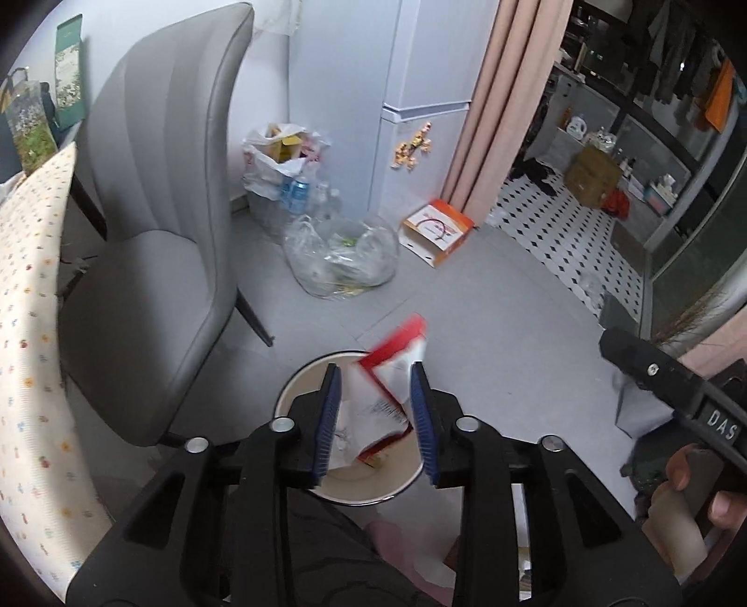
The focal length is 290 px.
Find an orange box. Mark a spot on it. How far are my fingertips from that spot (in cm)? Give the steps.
Where the fingertips would meet: pixel (372, 374), depth ≈ 13.1 cm
Orange box: pixel (434, 230), depth ≈ 109.2 cm
Ahead = object depth - fingertip depth = 109.2 - 13.1 = 96.1 cm
Right of the fingertips ≈ 24.1 cm
Down from the fingertips ≈ -30.3 cm
Total distance = √(ahead² + right² + down²) = √(96.1² + 24.1² + (-30.3)²) = 103.6 cm
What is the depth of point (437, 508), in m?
0.652
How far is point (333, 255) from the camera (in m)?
0.861
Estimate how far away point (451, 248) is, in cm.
112.1
